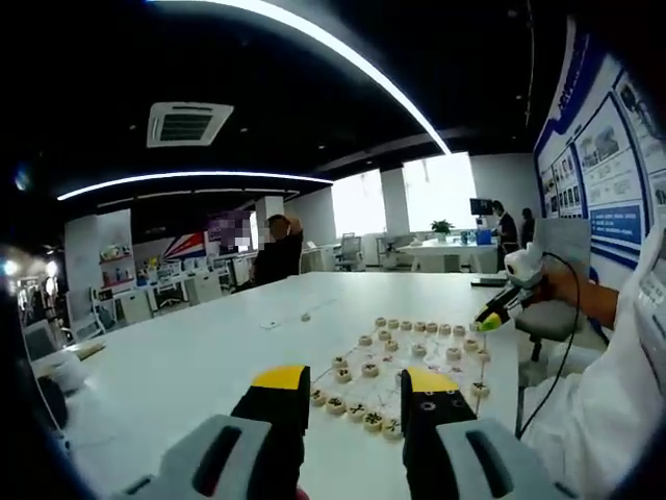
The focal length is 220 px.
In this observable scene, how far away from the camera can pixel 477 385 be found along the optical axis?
0.23 metres

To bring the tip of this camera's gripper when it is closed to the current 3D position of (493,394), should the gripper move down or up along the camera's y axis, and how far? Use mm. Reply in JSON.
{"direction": "down", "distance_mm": 119}

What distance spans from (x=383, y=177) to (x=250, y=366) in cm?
532.5

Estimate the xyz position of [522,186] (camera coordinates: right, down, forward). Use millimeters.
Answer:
(3570, -1700, 3215)

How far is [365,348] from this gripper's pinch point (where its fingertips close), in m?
0.31

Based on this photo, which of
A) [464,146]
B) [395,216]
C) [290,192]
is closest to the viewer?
[464,146]

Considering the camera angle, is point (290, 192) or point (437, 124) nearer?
point (437, 124)

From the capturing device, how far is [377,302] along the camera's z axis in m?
0.69

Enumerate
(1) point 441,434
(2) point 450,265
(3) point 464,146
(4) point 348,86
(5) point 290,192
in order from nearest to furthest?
1. (1) point 441,434
2. (4) point 348,86
3. (2) point 450,265
4. (3) point 464,146
5. (5) point 290,192

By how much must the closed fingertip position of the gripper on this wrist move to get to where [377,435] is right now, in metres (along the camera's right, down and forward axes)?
(0.036, 0.140, 0.075)

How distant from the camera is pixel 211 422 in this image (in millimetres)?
49

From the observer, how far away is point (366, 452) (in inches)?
6.93

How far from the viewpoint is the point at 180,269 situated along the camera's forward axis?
13.325 ft

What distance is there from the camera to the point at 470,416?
61 millimetres

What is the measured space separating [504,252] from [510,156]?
2.36m

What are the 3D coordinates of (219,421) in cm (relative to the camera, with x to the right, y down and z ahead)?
(-4.3, 5.0, 5.1)

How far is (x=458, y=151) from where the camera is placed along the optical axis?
12.662 feet

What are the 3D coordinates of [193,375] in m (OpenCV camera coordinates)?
(-0.314, 0.213, 0.325)

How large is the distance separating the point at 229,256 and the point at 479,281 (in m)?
3.35

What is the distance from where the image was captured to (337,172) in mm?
5561

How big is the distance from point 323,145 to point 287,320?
13.032ft

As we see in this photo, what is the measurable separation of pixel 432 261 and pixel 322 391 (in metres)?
2.84

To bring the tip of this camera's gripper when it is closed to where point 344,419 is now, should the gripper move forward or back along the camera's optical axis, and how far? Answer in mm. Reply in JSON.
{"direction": "forward", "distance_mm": 109}

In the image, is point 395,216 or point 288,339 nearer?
point 288,339

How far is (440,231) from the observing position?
314.0cm

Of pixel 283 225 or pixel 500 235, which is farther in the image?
pixel 500 235

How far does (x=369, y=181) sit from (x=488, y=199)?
293.0 centimetres
